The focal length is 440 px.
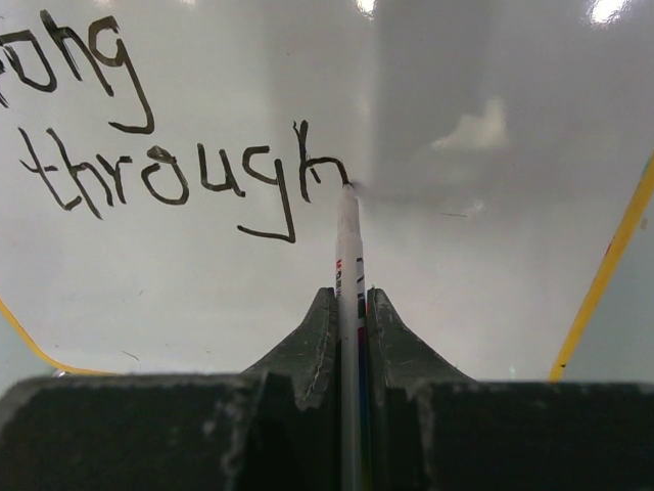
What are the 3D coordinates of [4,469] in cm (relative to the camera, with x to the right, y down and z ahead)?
(-2.3, 1.6, 3.3)

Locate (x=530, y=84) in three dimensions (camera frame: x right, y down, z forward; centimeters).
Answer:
(6.6, -5.2, 13.6)

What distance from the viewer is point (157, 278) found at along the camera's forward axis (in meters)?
0.25

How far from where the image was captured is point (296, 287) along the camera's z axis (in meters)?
0.23

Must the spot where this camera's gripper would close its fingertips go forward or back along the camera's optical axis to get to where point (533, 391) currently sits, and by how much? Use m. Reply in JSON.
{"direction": "back", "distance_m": 0.116}

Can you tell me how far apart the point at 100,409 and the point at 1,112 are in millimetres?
211

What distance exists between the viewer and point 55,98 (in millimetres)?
183

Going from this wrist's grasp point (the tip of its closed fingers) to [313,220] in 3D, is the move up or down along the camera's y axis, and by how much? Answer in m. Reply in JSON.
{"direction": "up", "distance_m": 0.029}

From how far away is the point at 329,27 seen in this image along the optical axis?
0.14 metres

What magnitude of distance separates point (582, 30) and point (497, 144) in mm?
43

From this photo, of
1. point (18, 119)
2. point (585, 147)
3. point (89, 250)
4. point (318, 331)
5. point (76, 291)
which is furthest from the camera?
point (76, 291)

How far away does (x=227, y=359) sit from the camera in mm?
290

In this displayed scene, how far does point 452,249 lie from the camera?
0.618 feet

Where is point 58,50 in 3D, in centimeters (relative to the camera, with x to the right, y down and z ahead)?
(-9.9, -7.2, 16.9)

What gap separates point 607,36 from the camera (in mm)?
123

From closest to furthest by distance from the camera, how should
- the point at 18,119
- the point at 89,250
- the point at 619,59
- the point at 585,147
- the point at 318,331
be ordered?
the point at 318,331
the point at 619,59
the point at 585,147
the point at 18,119
the point at 89,250

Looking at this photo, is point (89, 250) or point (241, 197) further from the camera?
point (89, 250)

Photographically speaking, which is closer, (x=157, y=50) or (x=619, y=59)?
(x=619, y=59)

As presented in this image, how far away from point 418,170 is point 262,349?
159mm

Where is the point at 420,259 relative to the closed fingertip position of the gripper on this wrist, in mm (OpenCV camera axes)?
(33, -12, 47)

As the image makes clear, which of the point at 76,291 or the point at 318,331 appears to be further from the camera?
the point at 76,291

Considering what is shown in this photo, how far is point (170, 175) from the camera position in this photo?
0.20 meters

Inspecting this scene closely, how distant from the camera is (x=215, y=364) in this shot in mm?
297

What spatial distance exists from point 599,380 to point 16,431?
1.119 feet

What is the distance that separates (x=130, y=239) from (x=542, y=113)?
7.79 inches

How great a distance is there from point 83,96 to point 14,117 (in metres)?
0.04

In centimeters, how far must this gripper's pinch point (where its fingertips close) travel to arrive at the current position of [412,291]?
7.0
